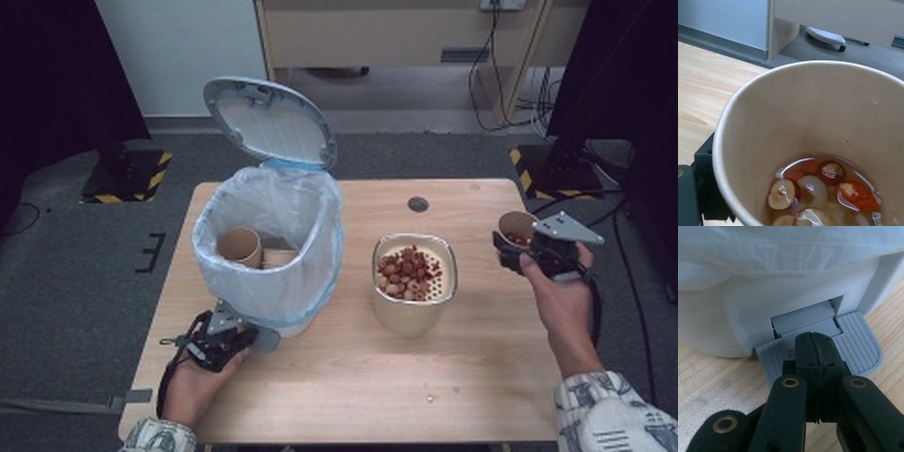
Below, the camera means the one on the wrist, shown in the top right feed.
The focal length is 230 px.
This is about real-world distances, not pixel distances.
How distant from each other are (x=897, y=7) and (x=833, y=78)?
1.306 m

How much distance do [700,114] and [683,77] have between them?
0.364 ft

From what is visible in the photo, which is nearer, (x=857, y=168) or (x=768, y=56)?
(x=857, y=168)

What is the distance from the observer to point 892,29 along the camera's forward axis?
1.231 meters

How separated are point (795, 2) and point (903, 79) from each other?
971mm

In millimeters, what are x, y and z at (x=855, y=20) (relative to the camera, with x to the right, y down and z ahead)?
(375, -536, 1284)

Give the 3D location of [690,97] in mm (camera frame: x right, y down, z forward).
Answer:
(-161, -25, 376)

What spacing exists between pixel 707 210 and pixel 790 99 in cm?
5.4

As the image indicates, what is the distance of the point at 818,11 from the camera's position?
1.342 m

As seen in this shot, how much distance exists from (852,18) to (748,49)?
760 millimetres

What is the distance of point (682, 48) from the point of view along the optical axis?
49.5 cm

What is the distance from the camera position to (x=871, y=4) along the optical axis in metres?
1.200

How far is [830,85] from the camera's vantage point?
0.337 feet

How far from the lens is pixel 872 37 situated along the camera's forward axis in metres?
1.301

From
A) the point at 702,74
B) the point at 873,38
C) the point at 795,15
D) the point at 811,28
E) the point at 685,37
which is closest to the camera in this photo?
the point at 702,74

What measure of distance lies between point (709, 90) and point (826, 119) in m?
0.323

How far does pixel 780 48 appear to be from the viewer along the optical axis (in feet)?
5.793

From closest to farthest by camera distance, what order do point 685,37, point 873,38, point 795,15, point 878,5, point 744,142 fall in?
1. point 744,142
2. point 878,5
3. point 873,38
4. point 795,15
5. point 685,37

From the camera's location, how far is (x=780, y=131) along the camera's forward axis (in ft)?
0.363

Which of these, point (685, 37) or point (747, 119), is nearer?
point (747, 119)

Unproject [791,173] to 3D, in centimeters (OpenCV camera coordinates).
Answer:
(0.1, 3.2, 11.9)

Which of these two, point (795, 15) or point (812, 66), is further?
point (795, 15)

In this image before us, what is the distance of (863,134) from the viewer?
0.111 meters
